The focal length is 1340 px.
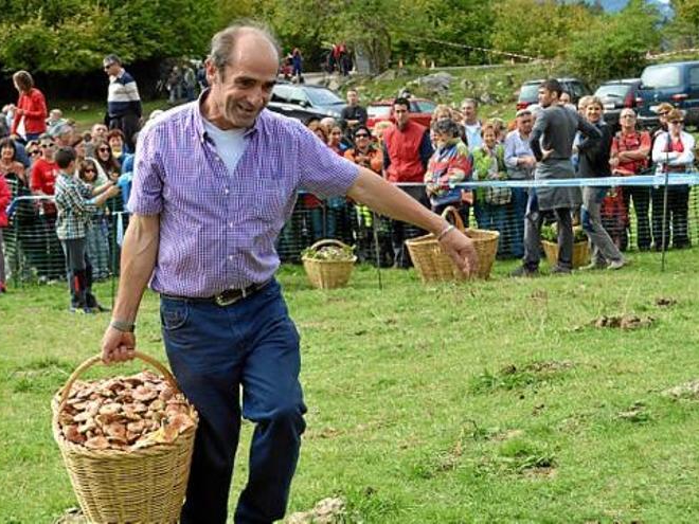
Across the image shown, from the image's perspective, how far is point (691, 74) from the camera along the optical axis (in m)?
34.4

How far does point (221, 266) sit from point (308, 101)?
29.0 metres

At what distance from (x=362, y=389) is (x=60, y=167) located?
5671mm

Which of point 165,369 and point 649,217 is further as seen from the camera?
point 649,217

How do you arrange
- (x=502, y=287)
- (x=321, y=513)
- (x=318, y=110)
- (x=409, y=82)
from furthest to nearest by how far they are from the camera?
(x=409, y=82)
(x=318, y=110)
(x=502, y=287)
(x=321, y=513)

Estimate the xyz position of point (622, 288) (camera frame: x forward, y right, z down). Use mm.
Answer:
(12602, 2547, 247)

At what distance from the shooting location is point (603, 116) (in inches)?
602

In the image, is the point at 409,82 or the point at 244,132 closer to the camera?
the point at 244,132

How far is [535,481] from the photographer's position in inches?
267

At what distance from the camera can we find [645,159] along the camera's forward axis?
1629 cm

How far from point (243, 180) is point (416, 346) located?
547cm

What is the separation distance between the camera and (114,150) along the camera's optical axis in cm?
1717

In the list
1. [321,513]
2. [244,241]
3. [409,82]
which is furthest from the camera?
[409,82]

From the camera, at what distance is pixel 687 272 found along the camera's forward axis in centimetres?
1388

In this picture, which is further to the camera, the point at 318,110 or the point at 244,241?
the point at 318,110

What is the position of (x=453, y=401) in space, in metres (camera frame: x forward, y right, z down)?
(8.74, 0.68, 0.91)

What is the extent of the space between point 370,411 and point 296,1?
47985mm

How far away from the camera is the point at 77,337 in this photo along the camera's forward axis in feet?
40.5

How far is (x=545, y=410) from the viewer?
8.18 meters

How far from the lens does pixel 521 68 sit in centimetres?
4896

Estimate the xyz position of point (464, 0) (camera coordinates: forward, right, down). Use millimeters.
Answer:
(63252, 5406, -12318)

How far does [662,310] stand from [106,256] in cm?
752

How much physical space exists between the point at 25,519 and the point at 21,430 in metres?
2.04
